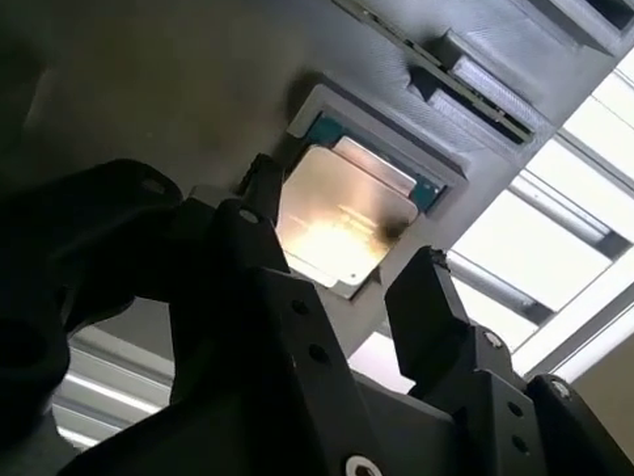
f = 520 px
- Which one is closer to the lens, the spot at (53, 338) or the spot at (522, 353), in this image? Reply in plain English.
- Between the spot at (53, 338) and the spot at (522, 353), the one closer to the camera is the spot at (53, 338).
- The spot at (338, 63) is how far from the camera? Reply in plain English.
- In camera coordinates, the spot at (338, 63) has a depth of 15.5 cm.
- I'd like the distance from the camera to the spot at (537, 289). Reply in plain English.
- By my estimate, the spot at (537, 289) is 20.7 cm from the camera.
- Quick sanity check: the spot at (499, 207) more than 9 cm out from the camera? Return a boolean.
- True
